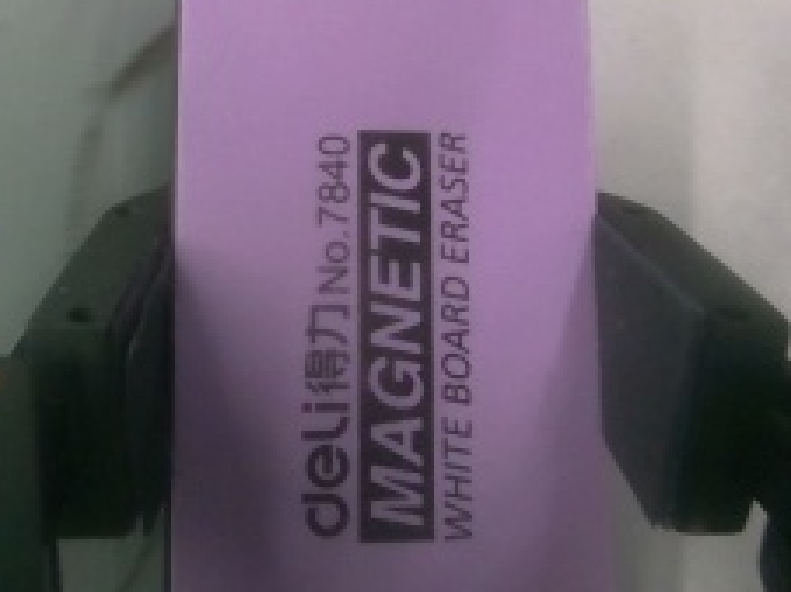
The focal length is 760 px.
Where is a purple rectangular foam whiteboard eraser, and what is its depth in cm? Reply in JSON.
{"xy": [390, 478], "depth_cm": 7.3}
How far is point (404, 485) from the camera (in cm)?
7.3
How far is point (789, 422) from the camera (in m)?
0.063
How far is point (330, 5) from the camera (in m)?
0.081
